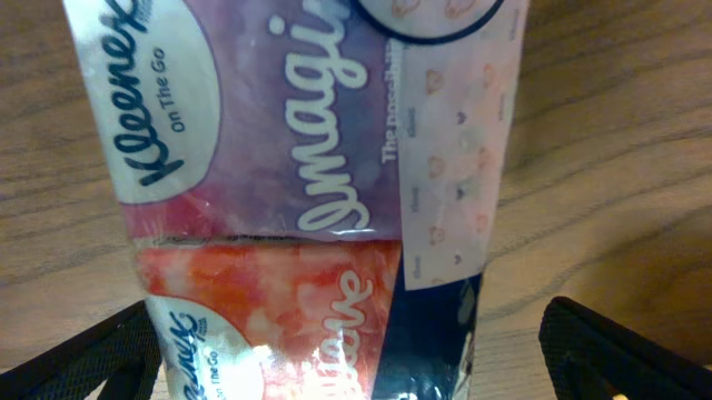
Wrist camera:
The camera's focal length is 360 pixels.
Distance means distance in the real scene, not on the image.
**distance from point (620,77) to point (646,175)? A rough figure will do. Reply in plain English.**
About 35 mm.

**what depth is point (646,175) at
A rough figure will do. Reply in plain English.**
Approximately 120 mm.

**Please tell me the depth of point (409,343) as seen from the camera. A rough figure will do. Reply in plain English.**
Close to 72 mm.

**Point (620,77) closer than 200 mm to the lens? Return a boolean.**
True

